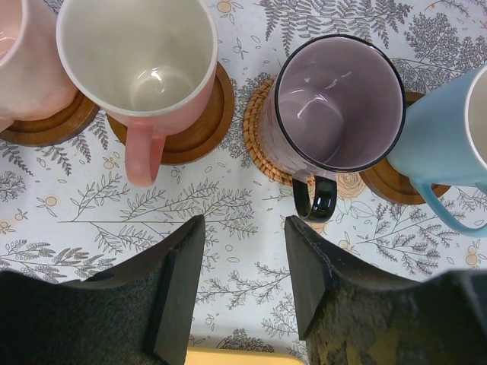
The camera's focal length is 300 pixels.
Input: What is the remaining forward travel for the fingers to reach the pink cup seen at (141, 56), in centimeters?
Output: 14.0 cm in the pointing direction.
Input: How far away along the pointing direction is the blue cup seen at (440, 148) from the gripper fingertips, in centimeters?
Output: Something like 6.9 cm.
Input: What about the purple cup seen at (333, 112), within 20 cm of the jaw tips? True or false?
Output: true
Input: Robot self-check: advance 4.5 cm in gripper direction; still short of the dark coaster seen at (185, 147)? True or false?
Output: true
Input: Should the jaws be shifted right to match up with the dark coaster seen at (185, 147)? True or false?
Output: false
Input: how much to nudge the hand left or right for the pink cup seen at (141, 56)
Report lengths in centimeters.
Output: Probably 8.1 cm left.
